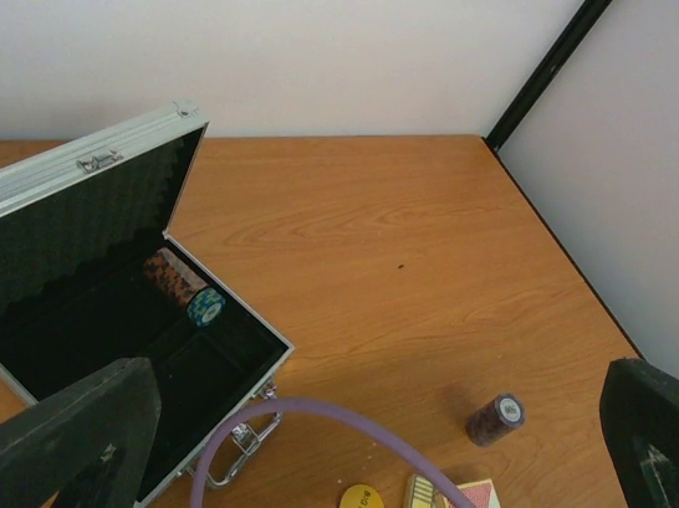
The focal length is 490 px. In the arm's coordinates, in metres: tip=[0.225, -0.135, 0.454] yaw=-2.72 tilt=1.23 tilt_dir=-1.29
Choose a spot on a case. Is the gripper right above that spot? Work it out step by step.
Case: at (75, 216)
Where the gripper would land: below the picture
Gap right in the picture ≈ -0.165 m
Gap up in the picture ≈ 0.241 m
Picture right, in the arm's axes = (cos(yaw), sin(yaw)) = (cos(-2.72), sin(-2.72)) = (-0.912, -0.409)
Picture up, in the arm's axes = (-sin(yaw), cos(yaw)) = (0.409, -0.912)
Move = gap right × picture right + gap up × picture up = -0.165 × (-0.912, -0.409) + 0.241 × (0.409, -0.912) = (0.249, -0.152) m
Target = tip + move = (0.225, -0.135) + (0.249, -0.152) = (0.474, -0.287) m
Distance to move = √(0.249² + (-0.152)²) = 0.292 m
Lined up (within 0.02 m)? 0.292 ≥ 0.02, so no
